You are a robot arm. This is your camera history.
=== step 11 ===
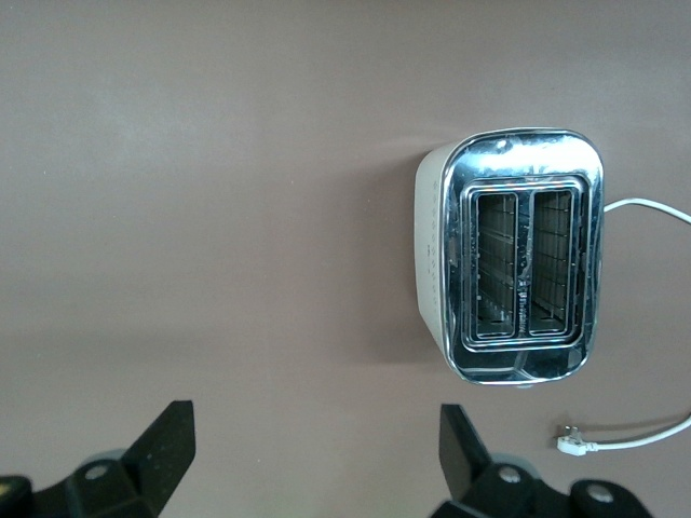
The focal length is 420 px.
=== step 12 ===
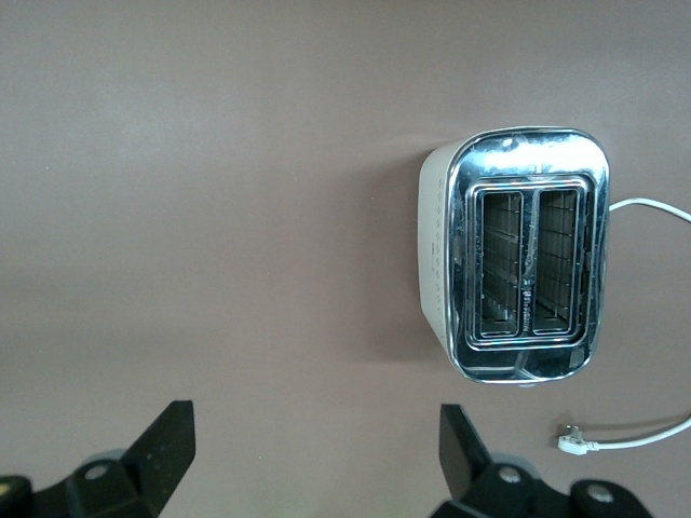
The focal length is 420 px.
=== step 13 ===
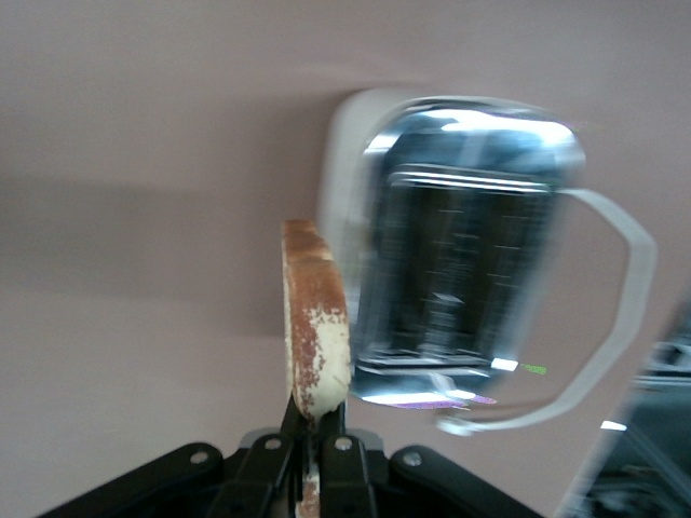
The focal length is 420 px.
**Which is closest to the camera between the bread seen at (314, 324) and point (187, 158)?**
bread seen at (314, 324)

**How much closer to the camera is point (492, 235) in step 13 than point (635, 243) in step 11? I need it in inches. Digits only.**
9.7

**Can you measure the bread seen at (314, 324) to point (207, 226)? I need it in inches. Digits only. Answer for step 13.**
14.0

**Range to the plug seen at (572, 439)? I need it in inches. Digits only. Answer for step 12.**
24.2

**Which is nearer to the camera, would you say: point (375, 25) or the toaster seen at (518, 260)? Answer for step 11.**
toaster seen at (518, 260)

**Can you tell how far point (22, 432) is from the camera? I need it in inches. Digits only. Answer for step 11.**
24.0

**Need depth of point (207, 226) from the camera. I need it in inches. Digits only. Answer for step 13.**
17.6

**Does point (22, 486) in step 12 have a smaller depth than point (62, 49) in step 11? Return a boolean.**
True

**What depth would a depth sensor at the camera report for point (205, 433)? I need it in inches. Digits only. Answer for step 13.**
22.0

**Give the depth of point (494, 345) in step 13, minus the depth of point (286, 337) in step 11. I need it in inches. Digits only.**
-9.4

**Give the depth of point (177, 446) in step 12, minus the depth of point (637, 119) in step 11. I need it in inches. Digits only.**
-16.1

